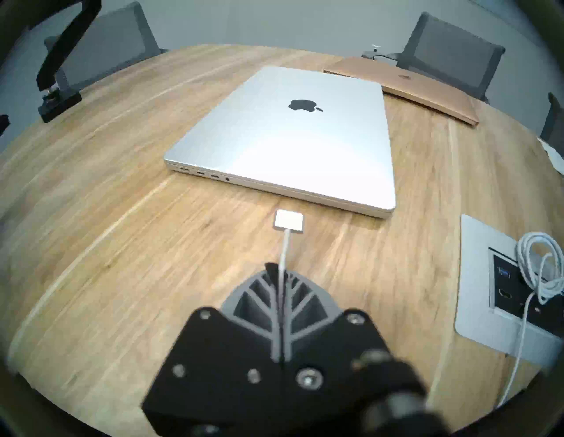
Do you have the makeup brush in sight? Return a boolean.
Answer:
false
Need to know if pixel (375, 17) is further from the camera than pixel (134, 44). Return a boolean.
Answer:
true
Estimate the true distance between pixel (407, 354) and pixel (167, 267). (in cm) Leave out the unit.
Answer:
17.0
Give the pixel coordinates of any silver MacBook.
Answer:
(290, 137)
